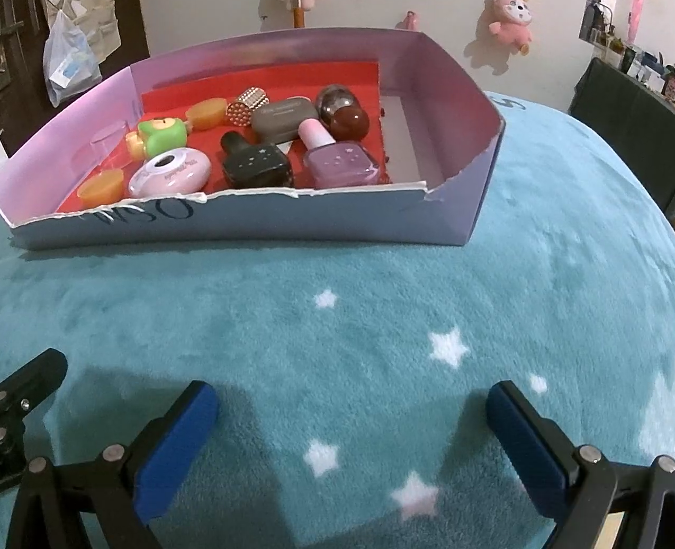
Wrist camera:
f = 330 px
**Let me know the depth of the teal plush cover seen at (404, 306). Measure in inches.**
About 5.2 in

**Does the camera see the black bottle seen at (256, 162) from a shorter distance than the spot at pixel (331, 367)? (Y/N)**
N

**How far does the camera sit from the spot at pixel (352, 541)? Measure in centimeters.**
About 7.6 cm

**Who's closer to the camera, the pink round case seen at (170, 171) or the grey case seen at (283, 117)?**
The pink round case

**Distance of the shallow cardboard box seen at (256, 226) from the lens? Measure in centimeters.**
About 14.3 cm

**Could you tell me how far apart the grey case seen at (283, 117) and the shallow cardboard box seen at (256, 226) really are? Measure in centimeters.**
About 11.1 cm

